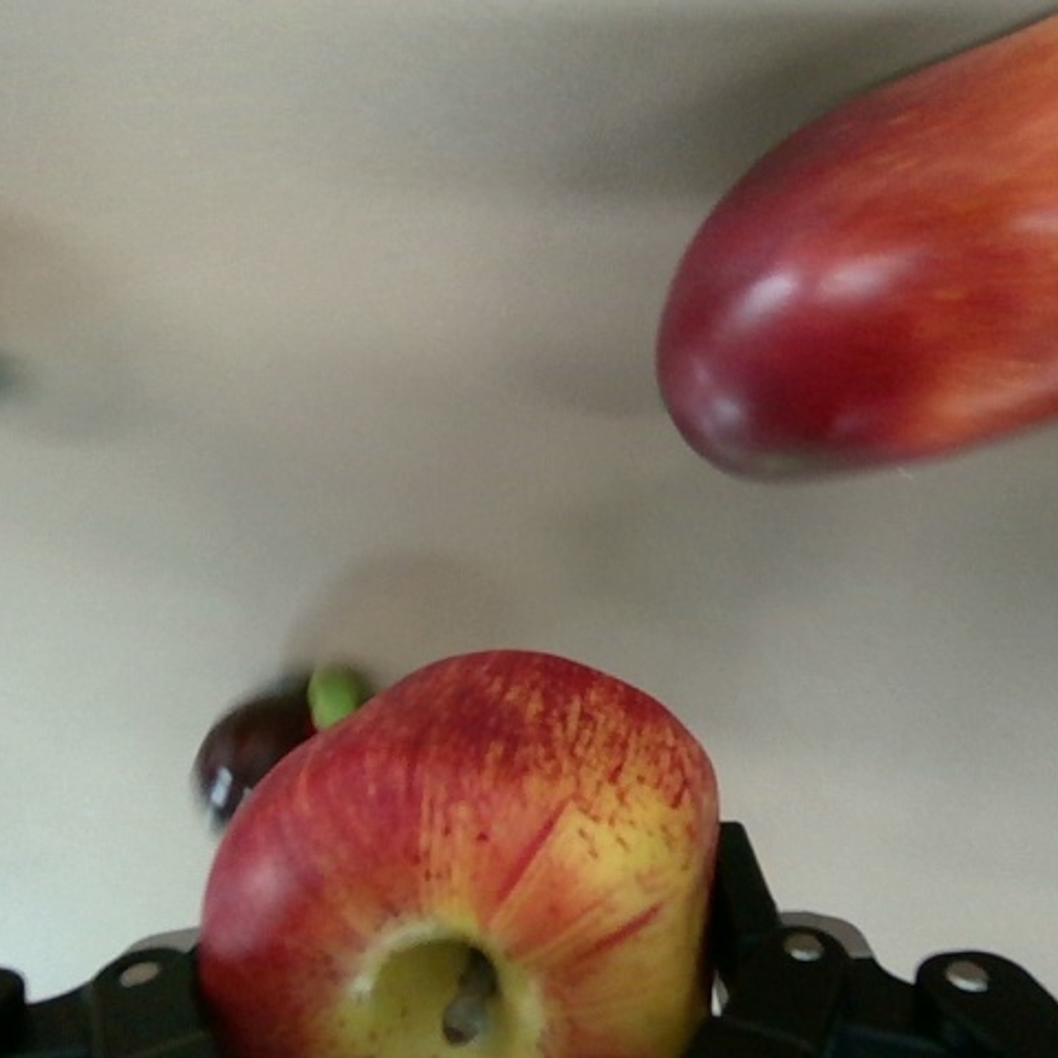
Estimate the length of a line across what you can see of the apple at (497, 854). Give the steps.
Actual span ≈ 6.9 cm
Edge pixels: (217, 854), (713, 854)
Span in pixels = 713 − 217 = 496 px
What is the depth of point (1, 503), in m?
0.29
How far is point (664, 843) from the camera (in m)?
0.12
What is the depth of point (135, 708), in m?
0.35
